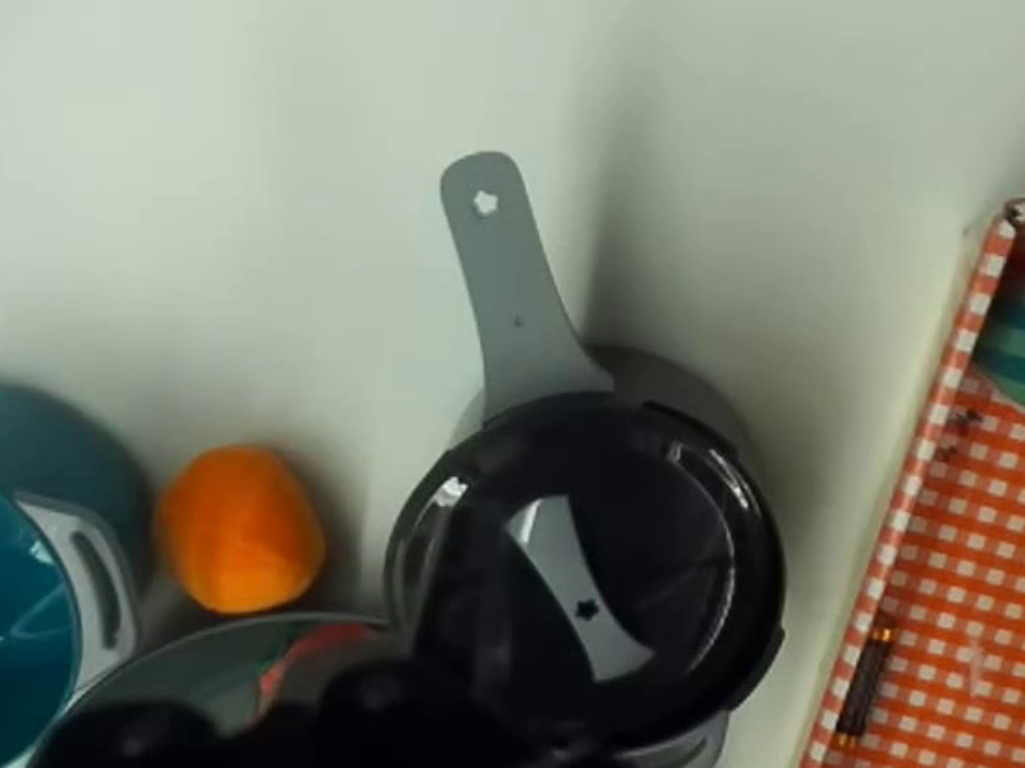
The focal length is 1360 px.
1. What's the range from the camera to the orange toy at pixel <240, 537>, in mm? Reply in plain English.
In camera coordinates, the orange toy at pixel <240, 537> has a depth of 440 millimetres.
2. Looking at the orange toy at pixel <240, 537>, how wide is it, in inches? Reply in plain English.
The width of the orange toy at pixel <240, 537> is 1.9 inches.
